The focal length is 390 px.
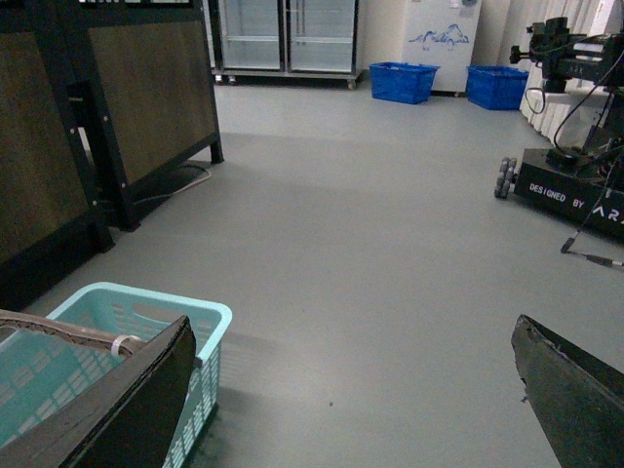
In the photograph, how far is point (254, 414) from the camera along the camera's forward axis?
68.2 cm

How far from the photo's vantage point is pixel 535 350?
0.293ft

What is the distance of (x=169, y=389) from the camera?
0.09 m

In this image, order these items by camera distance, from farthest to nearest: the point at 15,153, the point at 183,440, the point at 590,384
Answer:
the point at 15,153, the point at 183,440, the point at 590,384

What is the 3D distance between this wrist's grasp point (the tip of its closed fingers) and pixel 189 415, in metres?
0.59

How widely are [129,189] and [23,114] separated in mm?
383

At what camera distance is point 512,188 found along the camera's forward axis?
148.0 cm

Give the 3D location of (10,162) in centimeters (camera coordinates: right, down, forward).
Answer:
(-66.0, -16.7, 83.8)

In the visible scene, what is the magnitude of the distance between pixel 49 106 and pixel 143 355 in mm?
1079

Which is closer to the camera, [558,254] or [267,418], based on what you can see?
[267,418]

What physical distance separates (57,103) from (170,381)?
109.0cm

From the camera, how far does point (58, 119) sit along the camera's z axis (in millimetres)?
942

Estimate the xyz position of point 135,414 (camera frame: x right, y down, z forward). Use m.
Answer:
(-0.034, 0.034, 0.075)

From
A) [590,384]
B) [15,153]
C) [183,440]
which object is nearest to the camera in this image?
[590,384]

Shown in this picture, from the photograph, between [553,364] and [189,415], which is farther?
[189,415]

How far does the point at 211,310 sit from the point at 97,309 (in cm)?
20.1

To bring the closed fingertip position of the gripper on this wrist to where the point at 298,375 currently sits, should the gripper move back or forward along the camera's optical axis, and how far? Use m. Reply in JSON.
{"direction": "forward", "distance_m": 0.659}

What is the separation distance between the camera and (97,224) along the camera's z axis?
1104mm

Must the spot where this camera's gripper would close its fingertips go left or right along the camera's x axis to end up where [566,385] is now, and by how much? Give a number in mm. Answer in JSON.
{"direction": "right", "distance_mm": 45}

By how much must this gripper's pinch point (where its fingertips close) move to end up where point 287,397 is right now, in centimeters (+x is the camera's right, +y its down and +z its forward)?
(-5.5, 27.1, 61.6)

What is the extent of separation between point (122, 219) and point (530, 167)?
1.36 meters

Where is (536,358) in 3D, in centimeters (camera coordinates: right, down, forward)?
(5.1, 2.7, 8.8)

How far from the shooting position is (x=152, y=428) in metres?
0.08

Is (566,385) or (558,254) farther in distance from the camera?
(558,254)

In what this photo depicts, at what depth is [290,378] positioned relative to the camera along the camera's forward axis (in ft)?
2.48

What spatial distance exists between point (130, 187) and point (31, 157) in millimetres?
341

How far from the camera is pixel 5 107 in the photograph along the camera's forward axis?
2.685 ft
